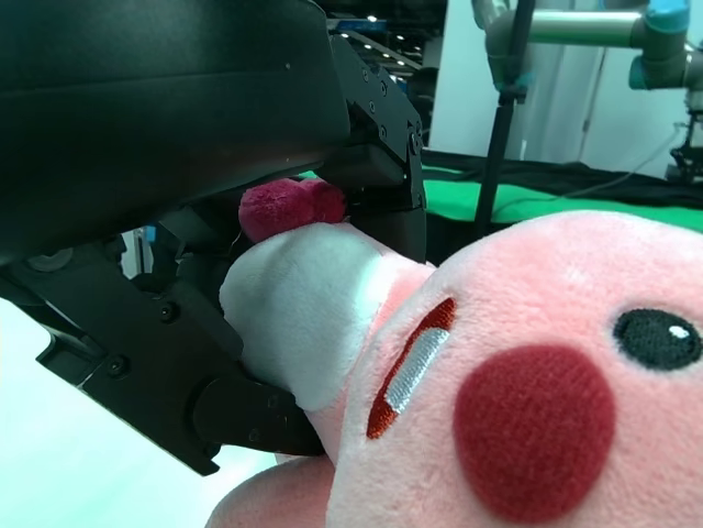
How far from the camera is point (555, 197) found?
838 millimetres

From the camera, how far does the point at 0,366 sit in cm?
32.3

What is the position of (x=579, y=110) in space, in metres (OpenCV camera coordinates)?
(0.826, -0.572, 1.609)

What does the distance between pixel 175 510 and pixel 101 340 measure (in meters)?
0.20

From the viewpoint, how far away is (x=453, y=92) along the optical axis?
232.6cm

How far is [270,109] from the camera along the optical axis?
0.237 feet

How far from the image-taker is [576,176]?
998mm

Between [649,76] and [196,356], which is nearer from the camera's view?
[196,356]

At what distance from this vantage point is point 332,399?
3.70 inches

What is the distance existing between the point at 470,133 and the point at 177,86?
231.7 centimetres

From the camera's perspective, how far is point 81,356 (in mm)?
75

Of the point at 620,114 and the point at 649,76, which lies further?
the point at 620,114

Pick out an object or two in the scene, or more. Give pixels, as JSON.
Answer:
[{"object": "doll", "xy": [528, 385]}]

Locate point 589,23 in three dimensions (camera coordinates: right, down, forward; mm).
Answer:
(524, -543, 974)

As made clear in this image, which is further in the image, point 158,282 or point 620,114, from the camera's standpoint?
point 620,114

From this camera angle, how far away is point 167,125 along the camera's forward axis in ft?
0.20

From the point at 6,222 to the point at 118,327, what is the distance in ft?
0.09

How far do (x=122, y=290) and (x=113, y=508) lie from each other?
20.7 cm
